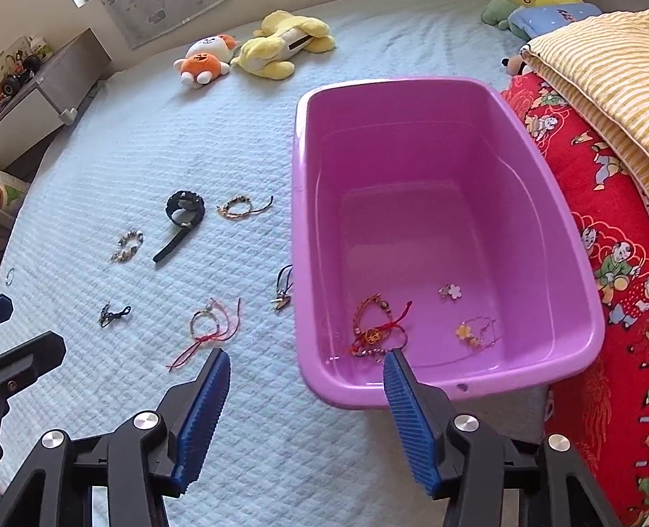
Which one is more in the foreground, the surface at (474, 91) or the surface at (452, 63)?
The surface at (474, 91) is in front.

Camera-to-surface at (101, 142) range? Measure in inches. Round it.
The camera is 29in from the surface at (101, 142).

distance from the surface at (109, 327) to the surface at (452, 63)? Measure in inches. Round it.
That's roughly 36in.

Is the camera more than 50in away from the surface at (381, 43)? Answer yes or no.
no

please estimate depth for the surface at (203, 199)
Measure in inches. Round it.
It's roughly 22in from the lens.

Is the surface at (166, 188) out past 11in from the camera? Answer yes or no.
yes

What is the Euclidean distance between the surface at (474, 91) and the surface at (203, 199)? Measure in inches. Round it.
approx 19in

